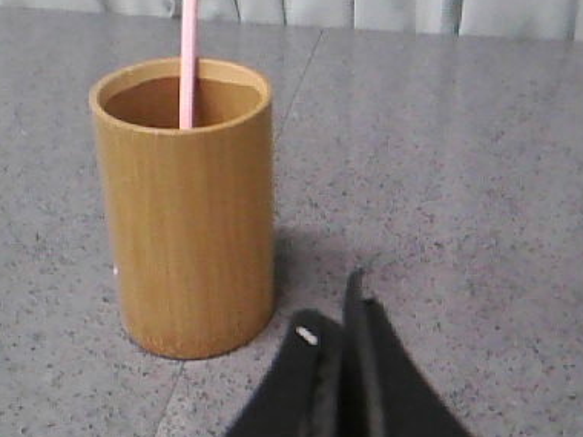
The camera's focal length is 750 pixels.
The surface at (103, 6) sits 80.8 cm from the camera.
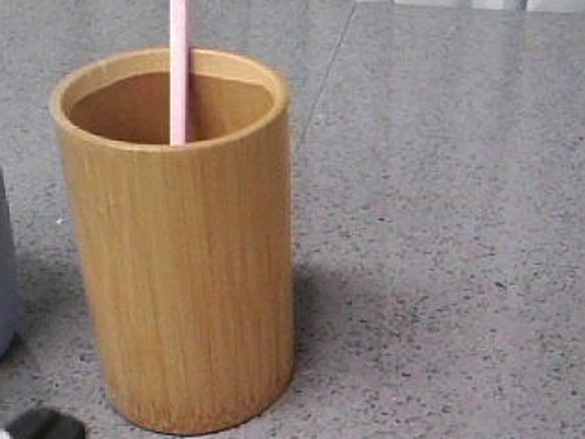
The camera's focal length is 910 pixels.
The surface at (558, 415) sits 36.6 cm from the camera.
